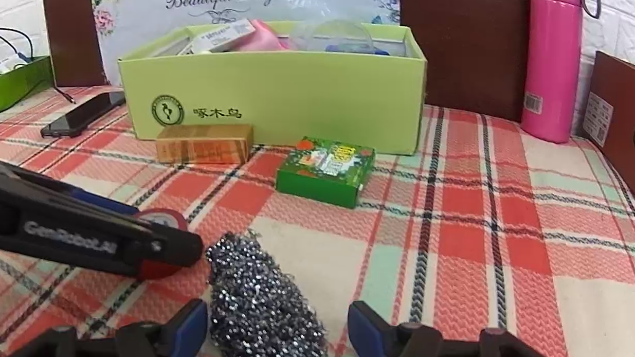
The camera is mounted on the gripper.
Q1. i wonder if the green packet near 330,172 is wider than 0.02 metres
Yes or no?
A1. yes

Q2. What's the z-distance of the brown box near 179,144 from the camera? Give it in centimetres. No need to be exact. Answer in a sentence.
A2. Looking through the camera, the brown box near 179,144 is about 32 centimetres away.

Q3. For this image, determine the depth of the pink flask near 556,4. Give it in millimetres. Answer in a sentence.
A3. The estimated depth of the pink flask near 556,4 from the camera is 266 millimetres.

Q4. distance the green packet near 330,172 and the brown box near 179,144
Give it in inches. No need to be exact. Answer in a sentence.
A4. The straight-line distance between the green packet near 330,172 and the brown box near 179,144 is 5 inches.

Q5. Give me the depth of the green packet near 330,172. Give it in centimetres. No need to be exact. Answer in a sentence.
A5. Relative to the camera, the green packet near 330,172 sits at a depth of 27 centimetres.

